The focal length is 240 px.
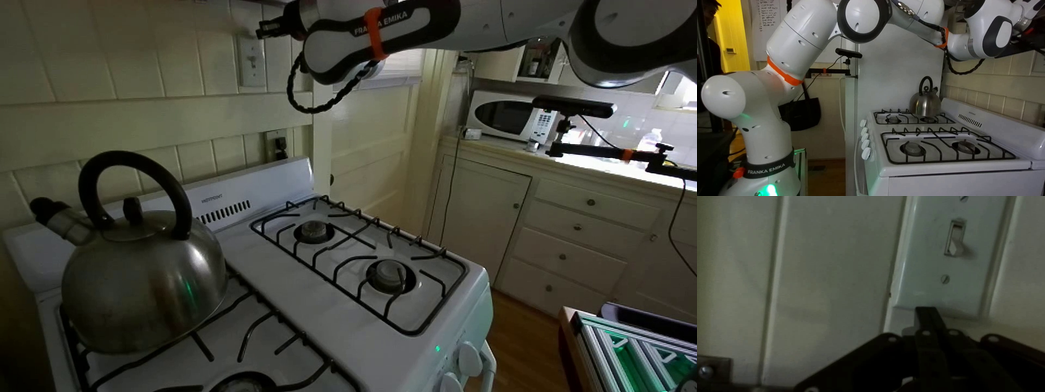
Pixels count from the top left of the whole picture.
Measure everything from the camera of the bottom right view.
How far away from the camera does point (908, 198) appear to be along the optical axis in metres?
0.170

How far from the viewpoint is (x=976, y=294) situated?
182 millimetres

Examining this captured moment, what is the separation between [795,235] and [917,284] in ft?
0.301

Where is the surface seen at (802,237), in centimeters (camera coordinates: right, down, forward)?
(-4.6, -3.8, 16.6)

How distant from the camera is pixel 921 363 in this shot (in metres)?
0.093

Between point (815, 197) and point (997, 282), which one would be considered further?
point (997, 282)

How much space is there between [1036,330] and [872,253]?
0.152 metres

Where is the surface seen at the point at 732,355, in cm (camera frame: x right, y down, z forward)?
(-9.7, 4.3, 17.2)

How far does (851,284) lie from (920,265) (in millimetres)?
52

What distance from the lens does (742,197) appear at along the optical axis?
0.519 feet

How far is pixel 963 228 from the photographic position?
0.564 feet

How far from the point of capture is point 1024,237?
183mm

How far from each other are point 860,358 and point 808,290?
85 mm

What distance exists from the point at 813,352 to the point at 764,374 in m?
0.038

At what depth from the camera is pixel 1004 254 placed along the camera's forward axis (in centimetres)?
18.3

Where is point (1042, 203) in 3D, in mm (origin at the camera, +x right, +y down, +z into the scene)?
(131, -69, 180)

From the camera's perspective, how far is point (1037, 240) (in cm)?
18.4

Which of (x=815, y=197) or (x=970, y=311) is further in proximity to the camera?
(x=970, y=311)

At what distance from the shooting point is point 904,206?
0.170 metres

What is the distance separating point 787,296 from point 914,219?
4.12 inches
